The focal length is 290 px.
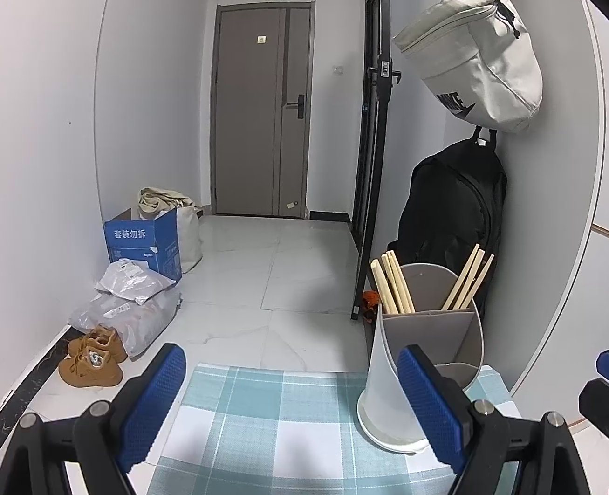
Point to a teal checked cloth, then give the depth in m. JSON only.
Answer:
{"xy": [272, 445], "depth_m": 0.244}

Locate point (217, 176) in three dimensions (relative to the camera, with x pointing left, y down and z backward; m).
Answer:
(0.756, -0.630, -2.392)

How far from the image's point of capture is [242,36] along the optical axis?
75.37 inches

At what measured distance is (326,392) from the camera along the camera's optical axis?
32.2 centimetres

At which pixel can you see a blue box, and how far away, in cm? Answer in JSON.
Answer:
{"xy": [142, 244], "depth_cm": 108.9}

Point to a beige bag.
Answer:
[477, 58]

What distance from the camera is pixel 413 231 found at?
53.8 centimetres

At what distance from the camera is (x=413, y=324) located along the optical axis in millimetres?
246

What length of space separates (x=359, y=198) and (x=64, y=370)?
2.124m

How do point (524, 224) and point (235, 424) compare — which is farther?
point (524, 224)

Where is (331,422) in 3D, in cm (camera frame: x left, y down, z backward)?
(-3.3, 19.5, -28.0)

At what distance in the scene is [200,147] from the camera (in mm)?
2242

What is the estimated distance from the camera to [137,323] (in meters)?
0.847

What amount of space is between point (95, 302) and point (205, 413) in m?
0.974

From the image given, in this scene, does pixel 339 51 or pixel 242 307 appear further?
pixel 339 51

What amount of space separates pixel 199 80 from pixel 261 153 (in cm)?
84.8

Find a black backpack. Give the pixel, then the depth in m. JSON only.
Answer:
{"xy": [454, 216], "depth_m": 0.411}

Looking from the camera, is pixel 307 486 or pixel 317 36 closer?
pixel 307 486

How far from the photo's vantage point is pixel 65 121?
70.8 cm

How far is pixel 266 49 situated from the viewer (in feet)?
6.468

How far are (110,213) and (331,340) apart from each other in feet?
3.706
